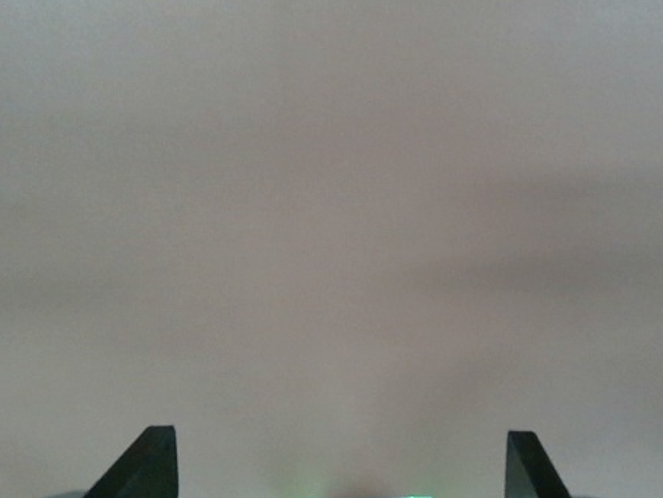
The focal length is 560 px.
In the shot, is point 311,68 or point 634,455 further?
point 634,455

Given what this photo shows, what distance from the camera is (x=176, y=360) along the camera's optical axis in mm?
660

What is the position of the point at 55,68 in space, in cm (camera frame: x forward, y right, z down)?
(55.4, -26.2, -17.2)

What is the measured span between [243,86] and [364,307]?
268 millimetres

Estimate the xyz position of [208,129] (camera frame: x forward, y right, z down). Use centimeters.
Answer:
(57.1, -12.2, -11.9)

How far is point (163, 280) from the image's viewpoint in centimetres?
62.6

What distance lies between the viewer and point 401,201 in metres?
0.592

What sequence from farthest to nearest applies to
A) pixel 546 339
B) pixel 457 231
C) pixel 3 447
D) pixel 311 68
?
pixel 3 447, pixel 546 339, pixel 457 231, pixel 311 68

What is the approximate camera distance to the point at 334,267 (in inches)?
24.35

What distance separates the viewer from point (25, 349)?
657 millimetres

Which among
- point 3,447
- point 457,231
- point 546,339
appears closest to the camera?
point 457,231

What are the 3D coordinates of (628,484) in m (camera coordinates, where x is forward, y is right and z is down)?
(0.720, 0.397, 0.315)

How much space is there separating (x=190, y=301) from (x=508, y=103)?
399 millimetres

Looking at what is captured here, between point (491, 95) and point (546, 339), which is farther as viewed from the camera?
point (546, 339)

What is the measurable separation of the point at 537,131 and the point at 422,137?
0.120 meters

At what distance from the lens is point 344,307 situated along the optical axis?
635 mm

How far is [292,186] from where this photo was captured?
0.589m

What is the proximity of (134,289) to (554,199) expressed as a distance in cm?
46.7

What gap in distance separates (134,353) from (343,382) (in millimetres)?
239

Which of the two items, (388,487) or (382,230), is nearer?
(382,230)

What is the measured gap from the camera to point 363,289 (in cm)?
62.7

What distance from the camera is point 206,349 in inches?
25.76

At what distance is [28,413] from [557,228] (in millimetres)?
643
